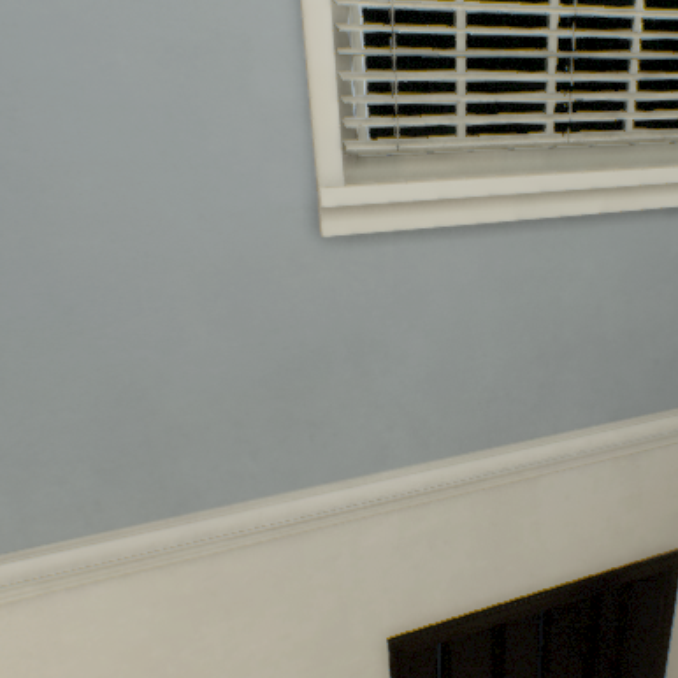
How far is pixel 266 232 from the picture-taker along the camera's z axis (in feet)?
4.30

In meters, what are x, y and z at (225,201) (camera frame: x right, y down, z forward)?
(-0.24, -0.30, 1.27)

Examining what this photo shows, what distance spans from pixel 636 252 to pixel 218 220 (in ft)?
3.73

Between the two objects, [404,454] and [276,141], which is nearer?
[276,141]

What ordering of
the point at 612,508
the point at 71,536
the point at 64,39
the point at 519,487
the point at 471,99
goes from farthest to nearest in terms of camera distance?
the point at 612,508
the point at 519,487
the point at 71,536
the point at 471,99
the point at 64,39

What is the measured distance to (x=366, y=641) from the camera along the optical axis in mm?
1757

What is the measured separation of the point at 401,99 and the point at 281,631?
1481 millimetres

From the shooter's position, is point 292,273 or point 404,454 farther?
point 404,454

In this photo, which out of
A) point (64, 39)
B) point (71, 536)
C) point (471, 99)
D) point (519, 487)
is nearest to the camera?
point (64, 39)

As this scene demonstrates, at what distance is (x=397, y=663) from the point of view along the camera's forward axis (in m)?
1.78

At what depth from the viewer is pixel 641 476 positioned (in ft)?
5.84

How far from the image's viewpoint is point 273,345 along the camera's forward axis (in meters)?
1.40

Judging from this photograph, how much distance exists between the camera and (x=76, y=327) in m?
1.31

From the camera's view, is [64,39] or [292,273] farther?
[292,273]

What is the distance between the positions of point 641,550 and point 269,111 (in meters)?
1.88

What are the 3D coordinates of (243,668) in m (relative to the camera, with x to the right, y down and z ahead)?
(-0.26, 0.94, 1.69)

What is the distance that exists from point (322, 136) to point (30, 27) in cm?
56

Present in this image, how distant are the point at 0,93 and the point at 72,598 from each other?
1153 millimetres

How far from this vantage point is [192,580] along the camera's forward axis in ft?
5.13

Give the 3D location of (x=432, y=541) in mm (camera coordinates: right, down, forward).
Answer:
(293, 610, 1687)

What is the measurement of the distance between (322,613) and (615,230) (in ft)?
4.56

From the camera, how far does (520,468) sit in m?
1.65

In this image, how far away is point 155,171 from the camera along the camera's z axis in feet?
4.04
